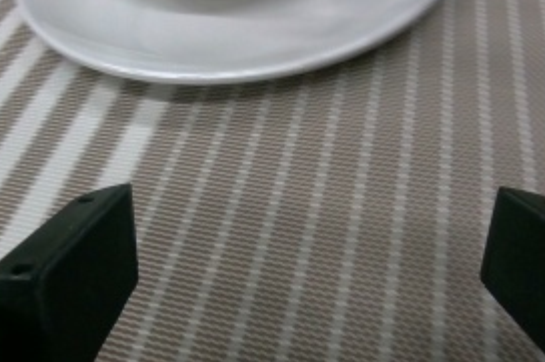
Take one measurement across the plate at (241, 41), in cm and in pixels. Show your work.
True size ≈ 15.5 cm
Edges: (25, 17), (417, 17)
Size in the image = 417 - 25 = 392 px
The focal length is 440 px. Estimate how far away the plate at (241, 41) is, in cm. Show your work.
Depth = focal length × true size / size in the image = 440 × 15.5 / 392 = 17.4 cm
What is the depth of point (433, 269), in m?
0.12
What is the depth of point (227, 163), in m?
0.15
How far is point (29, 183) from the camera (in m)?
0.15
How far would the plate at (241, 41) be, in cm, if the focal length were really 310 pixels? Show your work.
Depth = focal length × true size / size in the image = 310 × 15.5 / 392 = 12.3 cm
